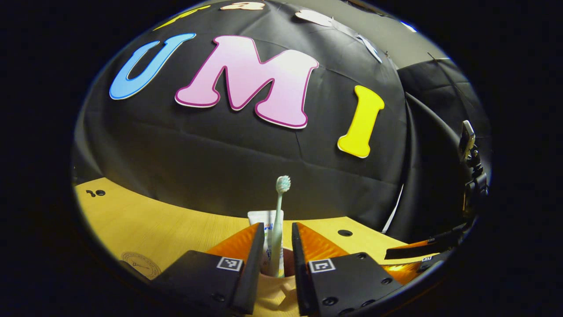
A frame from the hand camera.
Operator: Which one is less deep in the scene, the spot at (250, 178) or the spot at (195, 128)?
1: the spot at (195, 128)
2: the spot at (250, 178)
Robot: 1
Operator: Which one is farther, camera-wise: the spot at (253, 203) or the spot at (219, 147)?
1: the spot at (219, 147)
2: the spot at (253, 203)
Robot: 2
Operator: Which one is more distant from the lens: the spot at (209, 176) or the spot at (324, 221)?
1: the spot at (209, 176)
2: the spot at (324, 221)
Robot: 2
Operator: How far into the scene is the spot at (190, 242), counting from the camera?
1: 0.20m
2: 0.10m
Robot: 1
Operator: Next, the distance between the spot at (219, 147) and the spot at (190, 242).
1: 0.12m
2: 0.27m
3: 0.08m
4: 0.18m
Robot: 2
